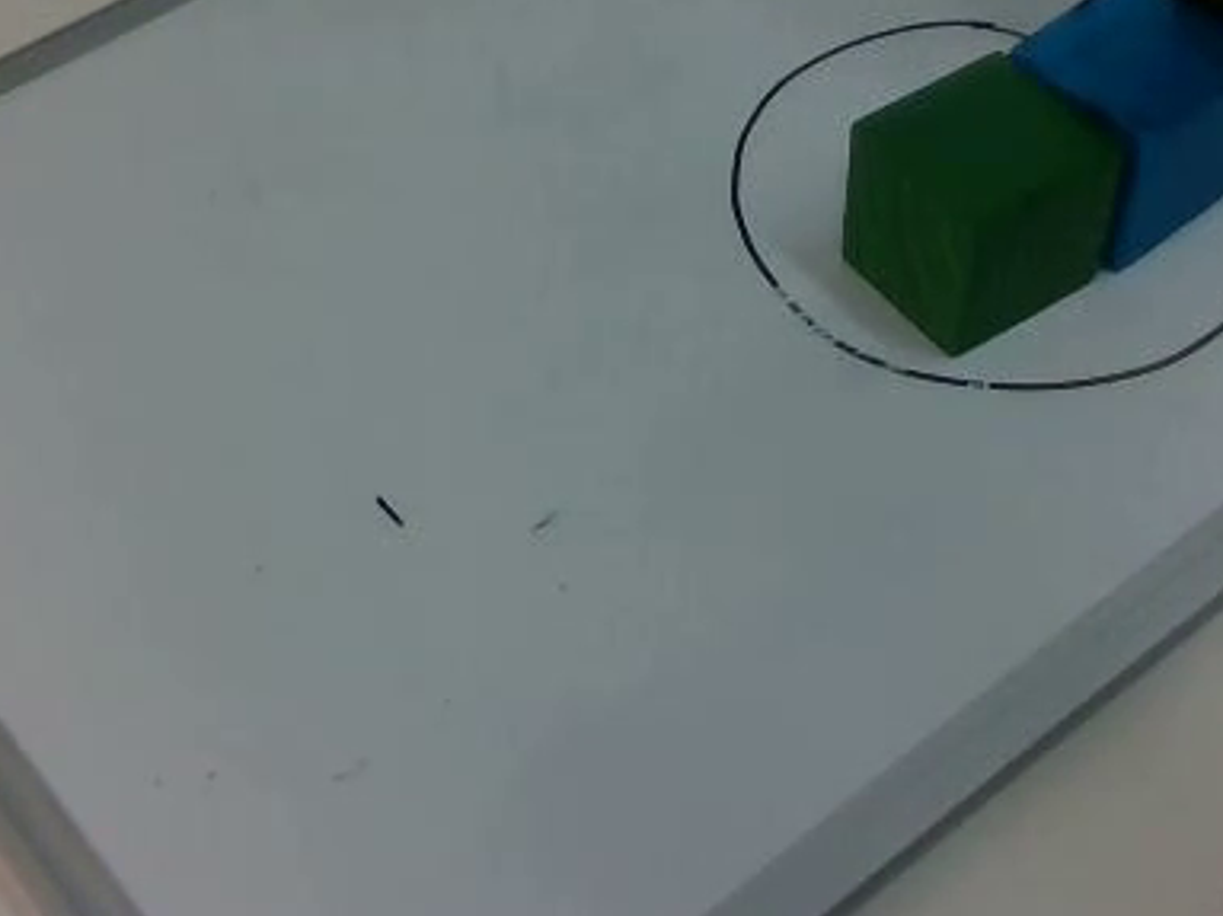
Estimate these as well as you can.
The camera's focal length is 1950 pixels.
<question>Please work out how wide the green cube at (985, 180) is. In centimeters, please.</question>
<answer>7.7 cm.</answer>
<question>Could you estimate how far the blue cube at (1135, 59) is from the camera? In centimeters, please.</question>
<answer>51.7 cm.</answer>
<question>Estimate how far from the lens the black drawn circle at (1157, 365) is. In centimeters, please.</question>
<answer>51.9 cm.</answer>
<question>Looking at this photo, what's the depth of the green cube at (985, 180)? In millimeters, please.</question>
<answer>493 mm.</answer>
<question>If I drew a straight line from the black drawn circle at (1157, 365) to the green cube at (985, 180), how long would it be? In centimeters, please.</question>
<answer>7.2 cm.</answer>
